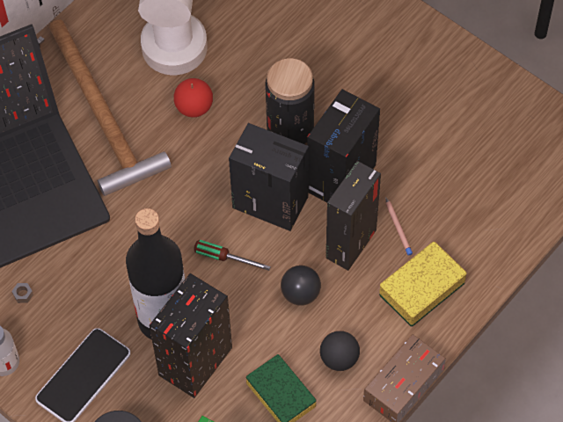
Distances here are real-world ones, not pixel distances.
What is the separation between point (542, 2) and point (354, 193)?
58.18 inches

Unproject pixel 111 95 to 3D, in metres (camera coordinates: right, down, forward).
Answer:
(-0.265, -0.180, 2.633)

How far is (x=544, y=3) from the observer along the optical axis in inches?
144.70

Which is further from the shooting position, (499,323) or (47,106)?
(499,323)

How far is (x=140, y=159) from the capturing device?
257.7 centimetres

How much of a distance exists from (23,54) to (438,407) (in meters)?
1.28

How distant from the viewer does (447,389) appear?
338.6cm

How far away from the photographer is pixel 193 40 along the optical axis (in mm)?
2640

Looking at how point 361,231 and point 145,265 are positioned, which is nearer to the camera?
point 145,265

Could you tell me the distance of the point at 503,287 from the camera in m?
2.47

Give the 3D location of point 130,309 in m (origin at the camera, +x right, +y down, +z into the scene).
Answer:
(-0.219, 0.142, 2.456)

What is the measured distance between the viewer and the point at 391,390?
2.34 metres

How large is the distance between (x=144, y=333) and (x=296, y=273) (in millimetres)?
235

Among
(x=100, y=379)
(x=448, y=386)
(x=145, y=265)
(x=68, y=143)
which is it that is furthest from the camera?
(x=448, y=386)

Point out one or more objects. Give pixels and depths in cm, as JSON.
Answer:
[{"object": "nut", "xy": [22, 287], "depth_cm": 246.6}, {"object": "screwdriver", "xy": [223, 254], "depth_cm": 247.5}]

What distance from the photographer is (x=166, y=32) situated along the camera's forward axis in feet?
8.48

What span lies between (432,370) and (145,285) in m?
0.42

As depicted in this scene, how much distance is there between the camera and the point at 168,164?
255.0cm
